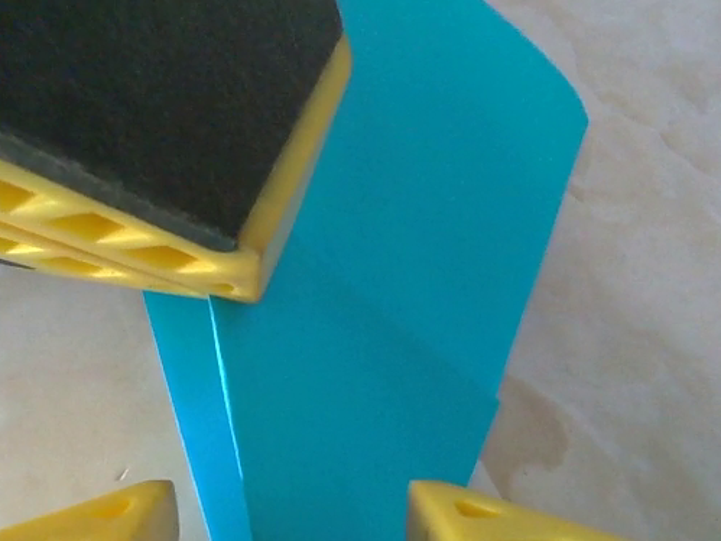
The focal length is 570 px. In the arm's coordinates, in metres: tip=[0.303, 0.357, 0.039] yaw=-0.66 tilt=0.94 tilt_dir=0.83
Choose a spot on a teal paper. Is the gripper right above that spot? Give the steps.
Teal paper: pixel (340, 433)
Where the gripper would land: (287, 518)
Gap right in the picture ~ 0.011 m
Gap up in the picture ~ 0.016 m
Picture right, in the arm's axes = (cos(yaw), sin(yaw)) = (cos(-0.66), sin(-0.66)) = (0.790, -0.613)
Picture up, in the arm's axes = (-sin(yaw), cos(yaw)) = (0.613, 0.790)
Move = gap right * picture right + gap up * picture up = 0.011 * (0.790, -0.613) + 0.016 * (0.613, 0.790) = (0.018, 0.006) m
Target = tip + move = (0.303, 0.357) + (0.018, 0.006) = (0.321, 0.363) m
Length of the move = sqrt(0.018**2 + 0.006**2) = 0.019 m
Lined up (within 0.02 m)? 0.019 < 0.02, so yes
